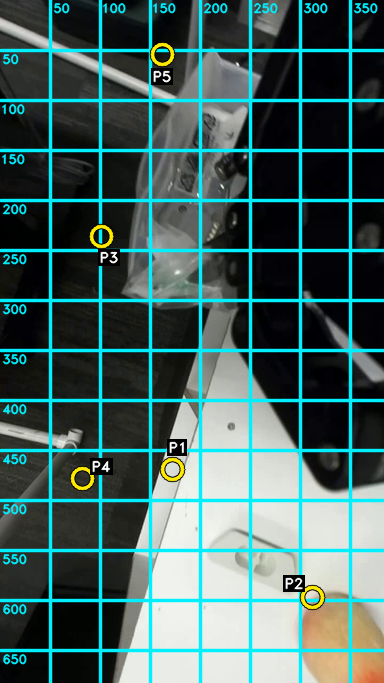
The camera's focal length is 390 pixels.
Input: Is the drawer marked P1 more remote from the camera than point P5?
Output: no
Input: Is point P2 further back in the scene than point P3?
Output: no
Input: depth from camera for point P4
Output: 45.5 in
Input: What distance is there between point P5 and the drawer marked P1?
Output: 48.5 in
